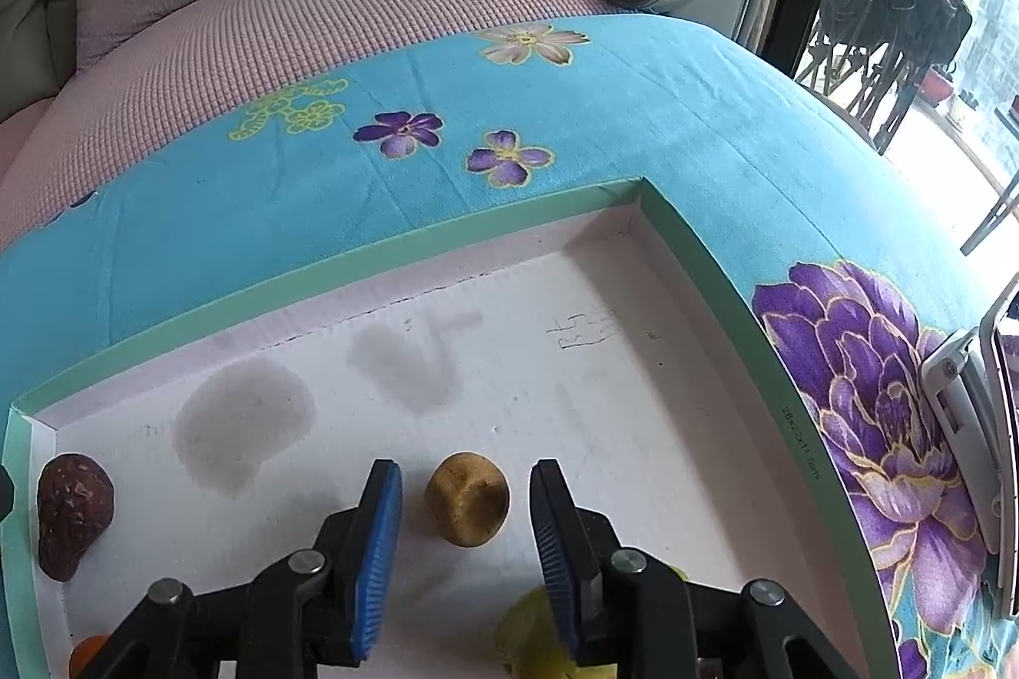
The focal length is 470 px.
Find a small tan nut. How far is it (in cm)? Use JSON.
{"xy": [465, 491], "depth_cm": 12.3}
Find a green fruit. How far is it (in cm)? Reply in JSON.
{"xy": [538, 662], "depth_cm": 9.2}
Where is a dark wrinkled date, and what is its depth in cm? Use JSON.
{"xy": [73, 488], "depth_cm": 12.4}
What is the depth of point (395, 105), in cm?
25.1
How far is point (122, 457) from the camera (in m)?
0.156
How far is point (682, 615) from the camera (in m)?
0.061
